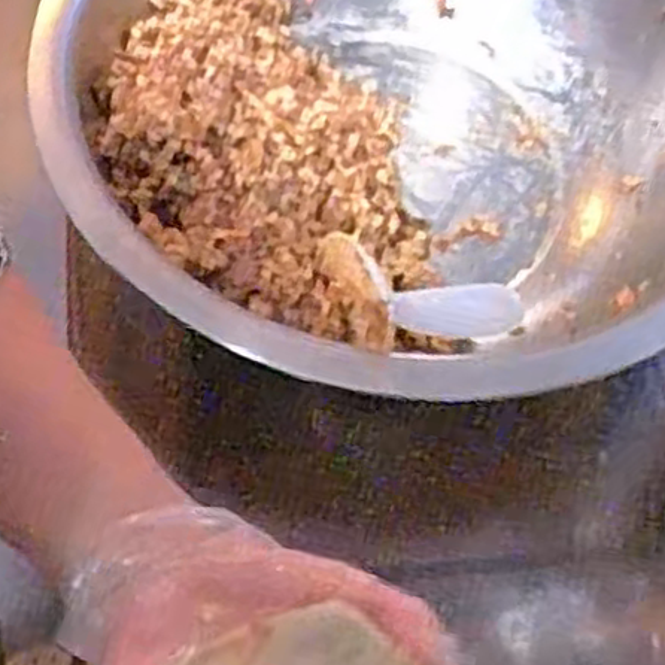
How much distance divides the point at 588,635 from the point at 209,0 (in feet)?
1.470

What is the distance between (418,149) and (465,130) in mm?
37

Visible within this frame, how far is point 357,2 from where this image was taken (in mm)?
707

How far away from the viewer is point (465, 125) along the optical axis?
681 millimetres

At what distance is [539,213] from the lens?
0.650m

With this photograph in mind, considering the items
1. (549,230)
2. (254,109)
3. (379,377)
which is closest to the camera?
(379,377)

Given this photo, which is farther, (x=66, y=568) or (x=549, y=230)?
(x=549, y=230)

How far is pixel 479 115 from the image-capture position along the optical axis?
0.687 metres

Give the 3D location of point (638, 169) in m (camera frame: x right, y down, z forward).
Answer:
(0.187, -0.102, 0.636)

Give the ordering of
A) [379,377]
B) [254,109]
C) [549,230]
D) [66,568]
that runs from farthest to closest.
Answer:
[549,230], [254,109], [379,377], [66,568]

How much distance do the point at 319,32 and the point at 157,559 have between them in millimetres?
480

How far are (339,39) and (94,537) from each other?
0.476m

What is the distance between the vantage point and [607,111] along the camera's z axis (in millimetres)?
662

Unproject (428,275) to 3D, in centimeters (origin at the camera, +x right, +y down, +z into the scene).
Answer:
(5.7, -3.6, 62.0)

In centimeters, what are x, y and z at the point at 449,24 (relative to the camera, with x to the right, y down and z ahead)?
(8.2, -22.0, 71.1)

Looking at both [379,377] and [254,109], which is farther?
[254,109]

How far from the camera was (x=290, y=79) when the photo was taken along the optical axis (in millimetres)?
589

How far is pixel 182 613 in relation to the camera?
0.332m

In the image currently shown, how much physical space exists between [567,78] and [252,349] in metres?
0.340

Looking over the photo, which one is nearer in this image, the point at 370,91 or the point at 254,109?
the point at 254,109

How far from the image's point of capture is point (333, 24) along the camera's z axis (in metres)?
0.711

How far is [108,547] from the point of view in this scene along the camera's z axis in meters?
0.339

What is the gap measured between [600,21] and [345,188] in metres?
0.222
